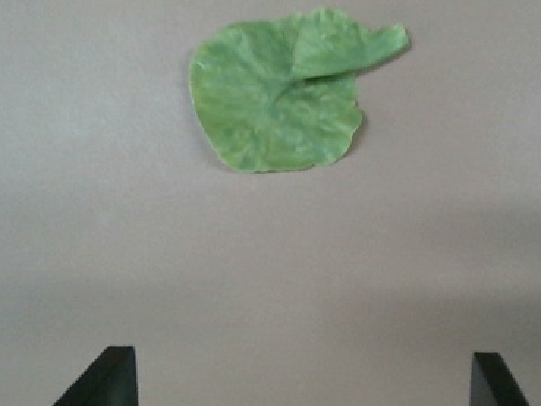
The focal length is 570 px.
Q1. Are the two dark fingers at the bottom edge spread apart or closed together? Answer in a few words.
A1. Spread apart

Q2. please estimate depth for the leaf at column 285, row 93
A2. 37.5 centimeters

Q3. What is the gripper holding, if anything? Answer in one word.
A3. Nothing

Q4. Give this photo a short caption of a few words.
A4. Green leaf-like item on a plain surface

